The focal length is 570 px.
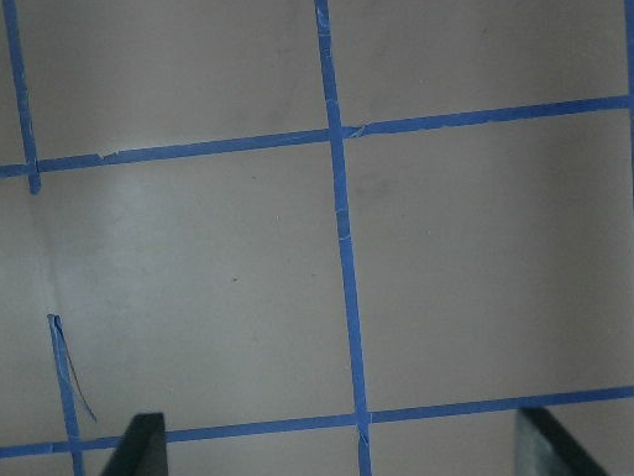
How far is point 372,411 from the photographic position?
495 mm

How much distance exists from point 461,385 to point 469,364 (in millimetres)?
19

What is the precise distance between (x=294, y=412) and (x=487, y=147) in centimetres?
27.1

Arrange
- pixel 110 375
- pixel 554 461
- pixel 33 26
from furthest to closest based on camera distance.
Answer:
pixel 110 375 → pixel 33 26 → pixel 554 461

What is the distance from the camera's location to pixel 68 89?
0.44m

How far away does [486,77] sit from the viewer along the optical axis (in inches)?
17.84

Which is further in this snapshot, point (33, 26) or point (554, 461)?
point (33, 26)

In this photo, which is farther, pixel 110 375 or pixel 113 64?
pixel 110 375

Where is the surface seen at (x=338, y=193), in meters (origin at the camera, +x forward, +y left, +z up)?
(0.464, -0.017, 0.036)

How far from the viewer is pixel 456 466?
19.90 inches

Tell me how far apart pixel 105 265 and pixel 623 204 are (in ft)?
1.39

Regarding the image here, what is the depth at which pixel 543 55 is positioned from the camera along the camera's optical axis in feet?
1.48

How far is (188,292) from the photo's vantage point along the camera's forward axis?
474 mm

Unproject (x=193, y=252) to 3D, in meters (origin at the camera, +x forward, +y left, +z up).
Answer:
(0.469, 0.101, -0.012)

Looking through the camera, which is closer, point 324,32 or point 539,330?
point 324,32

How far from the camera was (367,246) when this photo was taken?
472 millimetres

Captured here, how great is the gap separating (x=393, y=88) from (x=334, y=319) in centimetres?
19.4

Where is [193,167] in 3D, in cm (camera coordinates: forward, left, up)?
(45.7, 9.9, 5.7)

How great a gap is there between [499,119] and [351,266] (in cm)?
16.6

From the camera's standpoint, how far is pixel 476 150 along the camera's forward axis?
462 millimetres

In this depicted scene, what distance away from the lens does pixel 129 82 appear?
0.45m

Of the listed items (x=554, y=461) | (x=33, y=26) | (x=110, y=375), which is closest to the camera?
(x=554, y=461)

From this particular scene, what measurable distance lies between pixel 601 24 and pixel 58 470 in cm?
57.9
